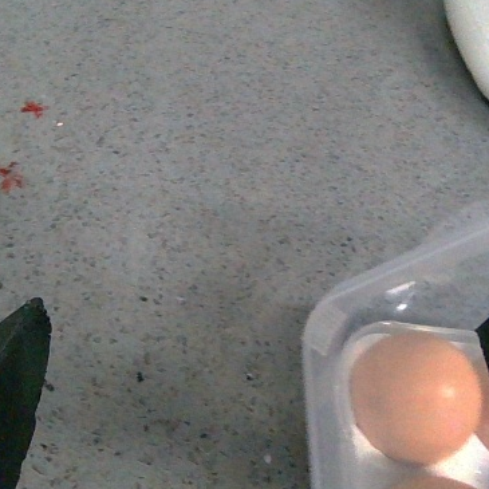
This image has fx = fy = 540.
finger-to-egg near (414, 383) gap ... 8.6 cm
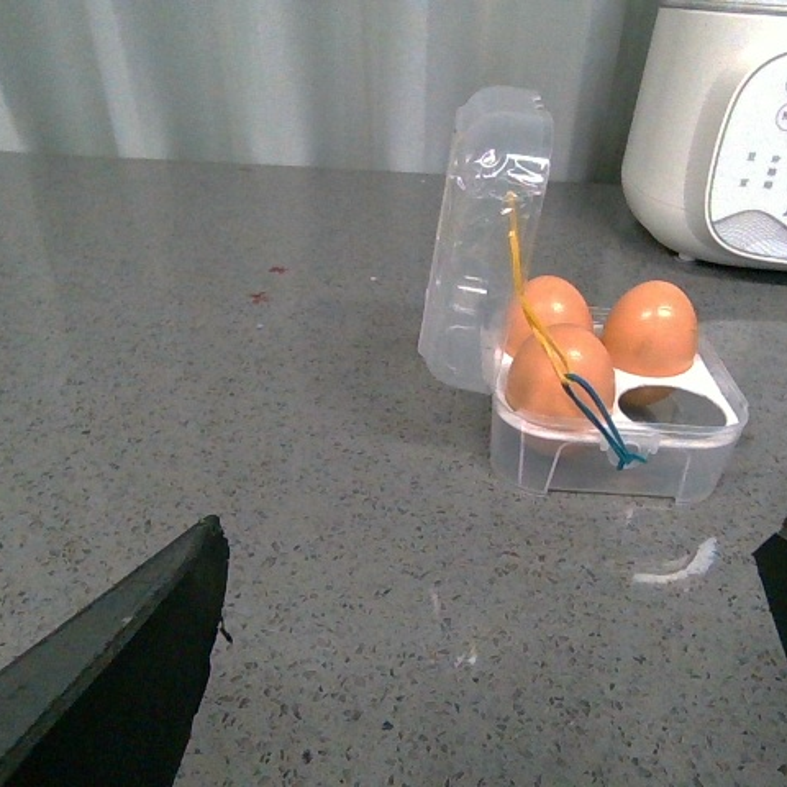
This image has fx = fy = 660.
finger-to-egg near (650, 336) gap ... 20.3 cm
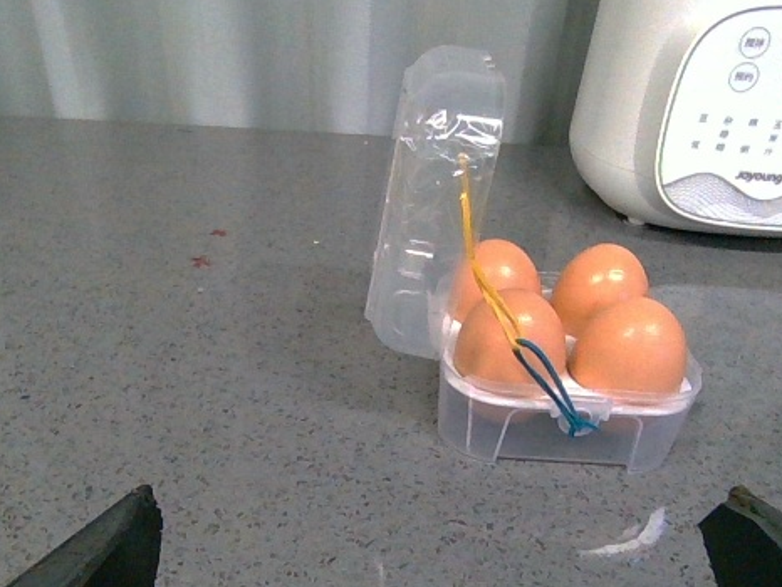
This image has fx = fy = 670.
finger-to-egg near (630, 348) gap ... 16.7 cm
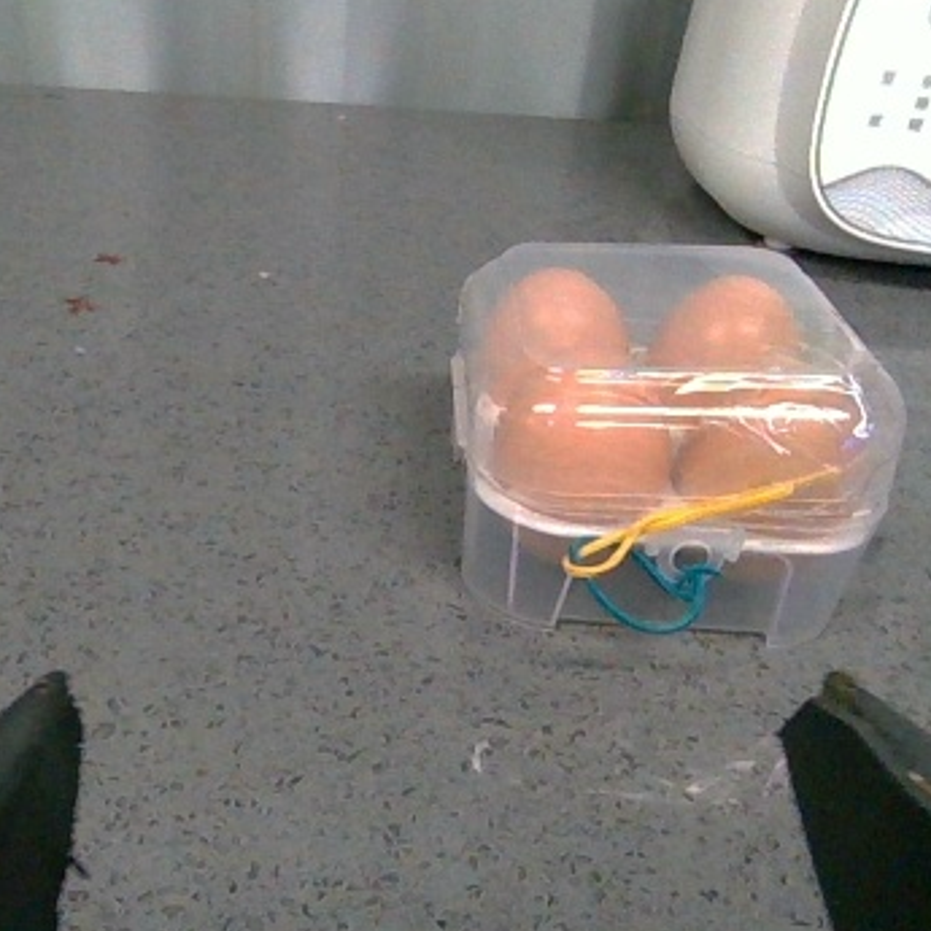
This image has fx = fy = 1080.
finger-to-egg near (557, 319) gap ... 19.6 cm
